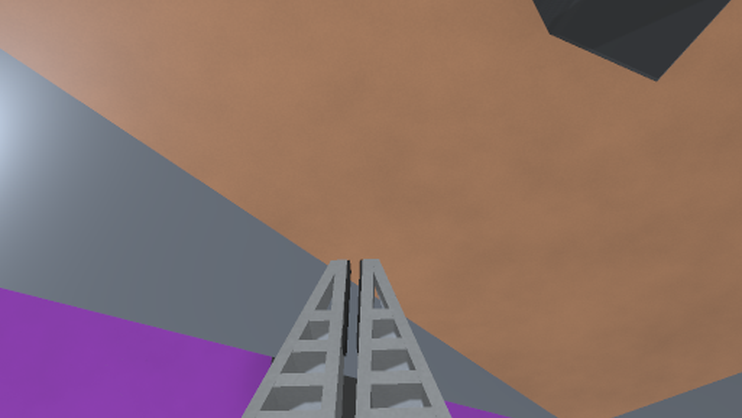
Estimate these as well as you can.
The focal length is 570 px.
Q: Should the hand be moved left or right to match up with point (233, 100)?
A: left
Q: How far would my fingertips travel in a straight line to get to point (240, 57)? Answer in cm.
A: 8.1
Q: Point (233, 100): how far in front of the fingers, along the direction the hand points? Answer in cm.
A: 7.0
